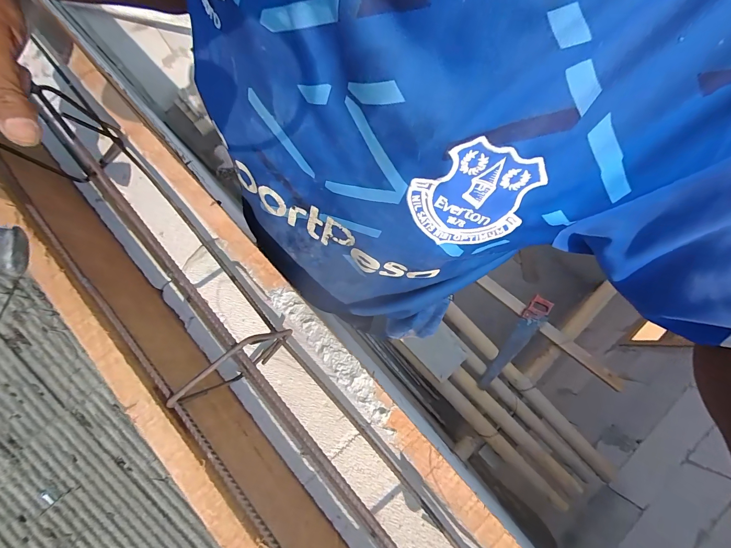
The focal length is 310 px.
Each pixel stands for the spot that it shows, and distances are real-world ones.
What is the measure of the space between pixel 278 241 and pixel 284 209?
52mm

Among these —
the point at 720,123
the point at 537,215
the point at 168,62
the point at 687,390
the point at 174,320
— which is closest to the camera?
the point at 720,123

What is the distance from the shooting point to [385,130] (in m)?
0.168

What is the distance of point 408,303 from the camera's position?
0.364 metres

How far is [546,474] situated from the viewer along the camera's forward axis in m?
1.347

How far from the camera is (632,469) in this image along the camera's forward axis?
1.401 meters

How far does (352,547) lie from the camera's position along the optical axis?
29.8 cm

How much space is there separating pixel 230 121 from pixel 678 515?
1.811 m

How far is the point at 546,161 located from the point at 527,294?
4.775 feet

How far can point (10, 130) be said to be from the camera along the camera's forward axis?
7.87 inches

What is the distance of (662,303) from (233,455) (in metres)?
0.371

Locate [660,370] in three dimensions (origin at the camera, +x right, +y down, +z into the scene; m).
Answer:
(1.545, 0.505, 1.649)

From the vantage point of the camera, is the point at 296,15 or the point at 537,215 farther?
the point at 537,215

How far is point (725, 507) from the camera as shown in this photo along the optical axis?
1040 mm

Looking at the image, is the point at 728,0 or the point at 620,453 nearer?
the point at 728,0

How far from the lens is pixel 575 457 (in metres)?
1.385

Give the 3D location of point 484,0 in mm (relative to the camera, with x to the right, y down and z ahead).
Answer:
(46, -105, 121)

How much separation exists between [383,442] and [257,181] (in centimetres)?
27.6

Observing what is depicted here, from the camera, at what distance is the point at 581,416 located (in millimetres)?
1872

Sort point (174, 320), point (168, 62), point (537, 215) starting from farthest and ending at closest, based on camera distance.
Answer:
point (168, 62) → point (174, 320) → point (537, 215)

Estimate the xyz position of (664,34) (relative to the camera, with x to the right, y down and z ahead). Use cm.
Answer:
(11.7, -9.3, 12.3)

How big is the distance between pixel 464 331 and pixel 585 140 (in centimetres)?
134.0

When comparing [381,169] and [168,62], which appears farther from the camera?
[168,62]
